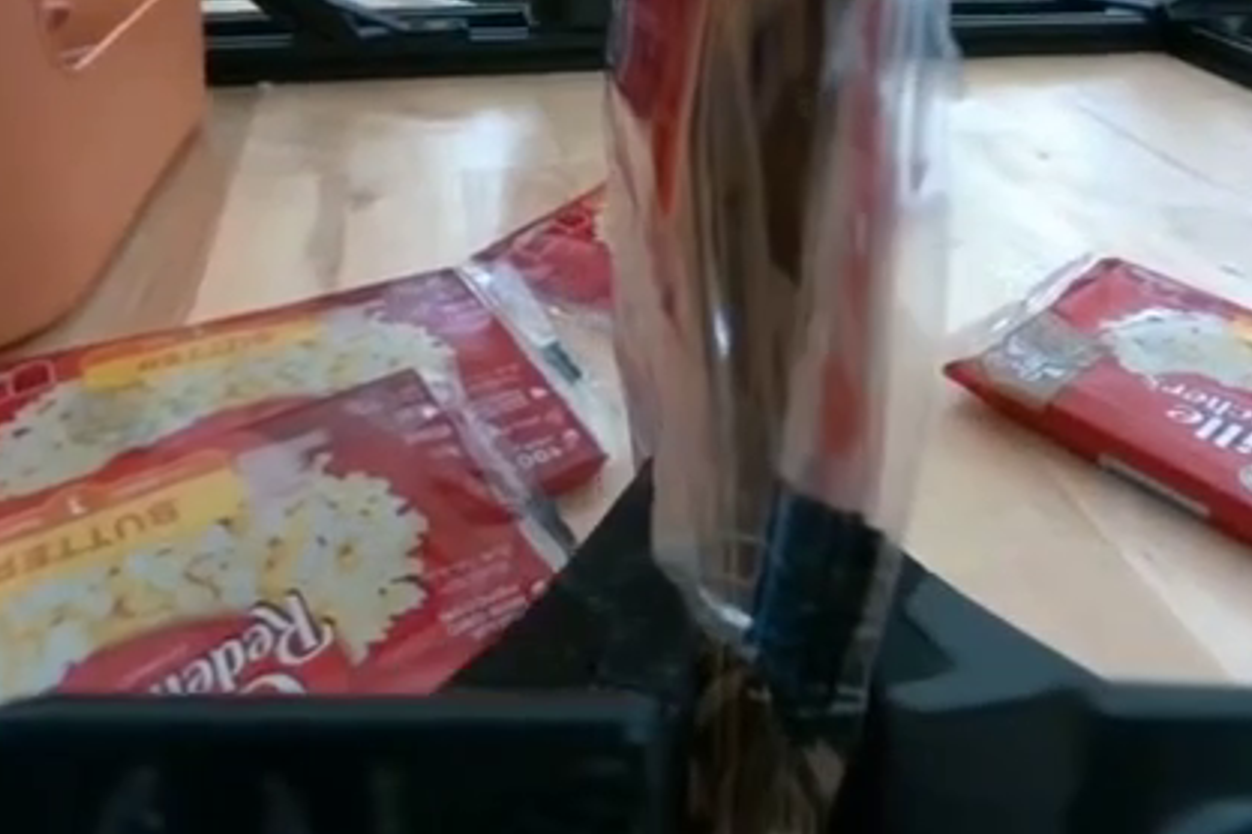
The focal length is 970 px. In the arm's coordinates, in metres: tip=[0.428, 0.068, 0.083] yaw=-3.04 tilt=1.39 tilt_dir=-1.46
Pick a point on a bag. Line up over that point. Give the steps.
Bag: at (794, 232)
Where the gripper would land: (695, 489)
Error right in the picture ≈ 0.004 m
Error up in the picture ≈ -0.020 m (measured in the arm's xy plane; from this camera angle, the point appears above the landing spot)
Picture right, in the arm's axes = (cos(yaw), sin(yaw)) = (cos(-3.04), sin(-3.04)) = (-0.995, -0.101)
Picture up, in the arm's axes = (-sin(yaw), cos(yaw)) = (0.101, -0.995)
Move = error right × picture right + error up × picture up = 0.004 × (-0.995, -0.101) + (-0.020) × (0.101, -0.995) = (-0.006, 0.019) m
Goal = tip + move = (0.428, 0.068) + (-0.006, 0.019) = (0.422, 0.087) m
Length of the move = √((-0.006)² + 0.019²) = 0.01992 m
Lined up already (within 0.02 m)? 0.01992 < 0.02, so yes
